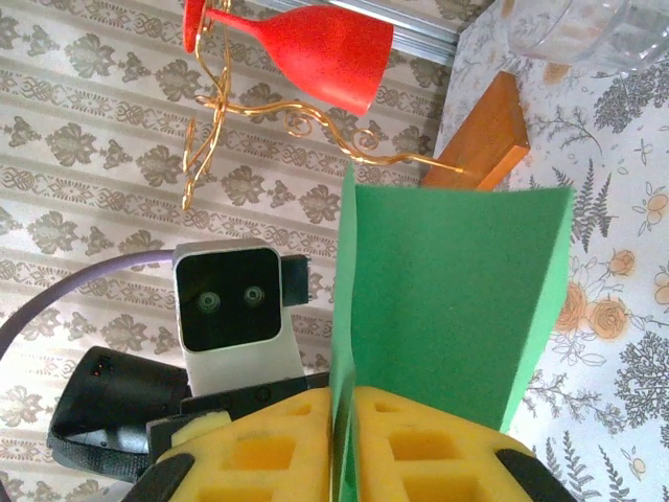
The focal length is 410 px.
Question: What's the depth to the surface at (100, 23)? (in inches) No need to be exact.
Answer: ~25 inches

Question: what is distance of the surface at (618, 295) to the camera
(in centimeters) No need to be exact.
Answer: ~28 centimeters

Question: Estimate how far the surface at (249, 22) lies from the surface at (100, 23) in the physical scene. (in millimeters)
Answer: ~439 millimeters

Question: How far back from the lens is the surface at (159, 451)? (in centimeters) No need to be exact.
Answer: ~13 centimeters

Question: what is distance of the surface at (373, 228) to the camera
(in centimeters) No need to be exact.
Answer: ~11 centimeters

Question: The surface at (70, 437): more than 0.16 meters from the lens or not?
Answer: yes

